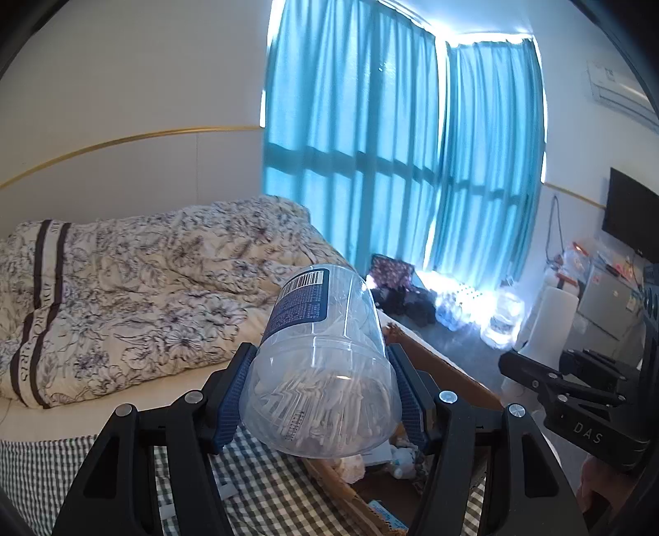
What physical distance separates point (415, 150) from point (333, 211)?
0.884 m

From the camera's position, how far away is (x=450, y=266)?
2.117 meters

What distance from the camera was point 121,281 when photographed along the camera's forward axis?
1.885 ft

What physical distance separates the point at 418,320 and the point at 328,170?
1.162 metres

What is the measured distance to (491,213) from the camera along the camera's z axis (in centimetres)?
163.4

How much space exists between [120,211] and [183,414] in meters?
1.212

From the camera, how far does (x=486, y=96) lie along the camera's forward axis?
1297 mm

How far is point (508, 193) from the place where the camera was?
4.754 ft

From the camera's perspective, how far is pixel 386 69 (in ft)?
4.119

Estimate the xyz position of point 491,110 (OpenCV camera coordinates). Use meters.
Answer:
(1.370, -1.371, 1.316)

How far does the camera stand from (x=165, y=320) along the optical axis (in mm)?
500

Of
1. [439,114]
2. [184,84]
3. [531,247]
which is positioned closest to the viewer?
[184,84]

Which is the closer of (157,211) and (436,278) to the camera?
(157,211)

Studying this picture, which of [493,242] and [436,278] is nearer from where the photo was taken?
[493,242]

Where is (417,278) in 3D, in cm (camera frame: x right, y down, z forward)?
(83.0, -3.5, 204.8)

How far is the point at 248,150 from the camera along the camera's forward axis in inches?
42.33

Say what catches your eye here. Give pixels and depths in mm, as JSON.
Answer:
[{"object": "checked cloth", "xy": [264, 487], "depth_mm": 278}]

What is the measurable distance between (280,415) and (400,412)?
44 millimetres
